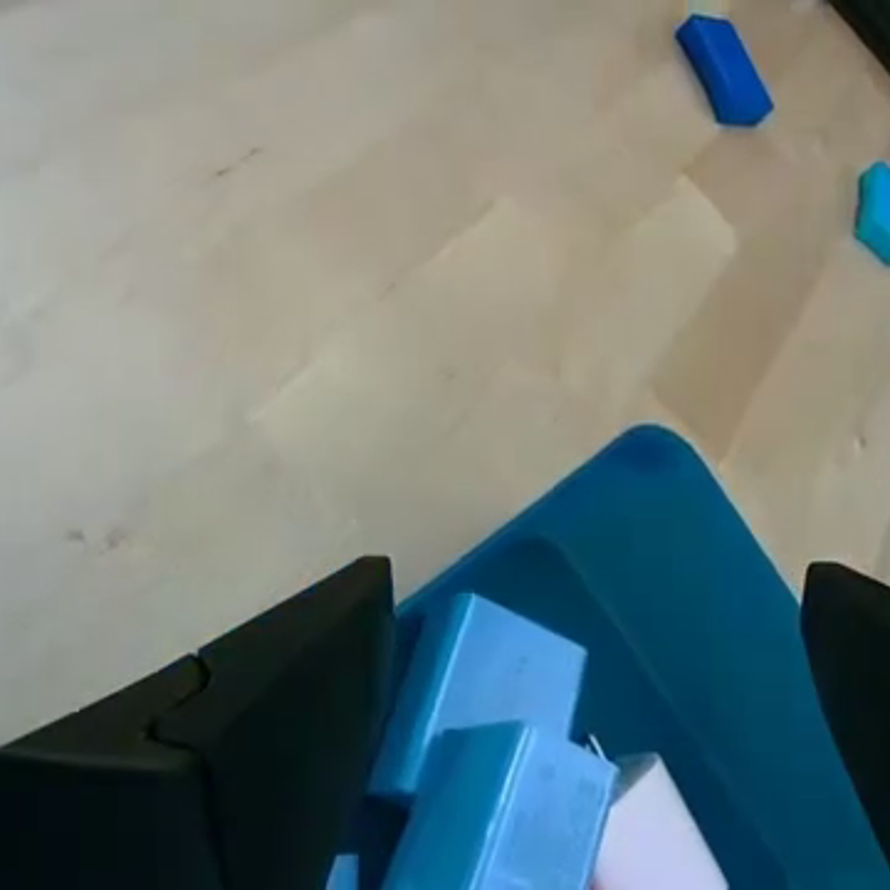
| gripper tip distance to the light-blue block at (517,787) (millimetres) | 69 |
